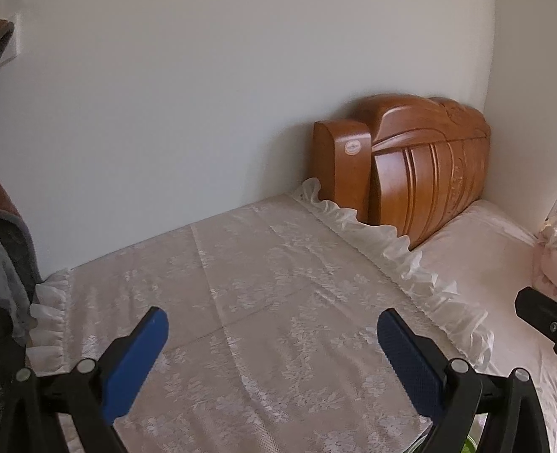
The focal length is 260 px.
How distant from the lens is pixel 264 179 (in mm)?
624

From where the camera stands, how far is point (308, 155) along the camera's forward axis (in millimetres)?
653

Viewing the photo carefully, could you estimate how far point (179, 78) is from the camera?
41.5 centimetres

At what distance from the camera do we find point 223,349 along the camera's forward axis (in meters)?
0.33

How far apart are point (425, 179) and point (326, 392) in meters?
0.76

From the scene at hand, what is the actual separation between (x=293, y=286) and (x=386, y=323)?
12.81 inches

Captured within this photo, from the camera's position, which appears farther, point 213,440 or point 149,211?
point 149,211

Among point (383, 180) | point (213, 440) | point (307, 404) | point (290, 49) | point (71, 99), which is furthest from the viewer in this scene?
point (383, 180)

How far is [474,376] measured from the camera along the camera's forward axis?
55 mm

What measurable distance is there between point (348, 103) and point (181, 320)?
650 millimetres

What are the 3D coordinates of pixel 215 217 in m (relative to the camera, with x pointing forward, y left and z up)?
(0.588, 0.145, 0.021)

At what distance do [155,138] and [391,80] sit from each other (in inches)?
27.44

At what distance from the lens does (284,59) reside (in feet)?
1.63

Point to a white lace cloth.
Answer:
(235, 305)

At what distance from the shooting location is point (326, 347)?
0.33 meters

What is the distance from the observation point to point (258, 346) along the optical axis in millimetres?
332

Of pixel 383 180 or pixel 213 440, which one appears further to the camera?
pixel 383 180

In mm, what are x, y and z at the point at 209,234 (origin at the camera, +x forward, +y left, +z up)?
(538, 147, -16)
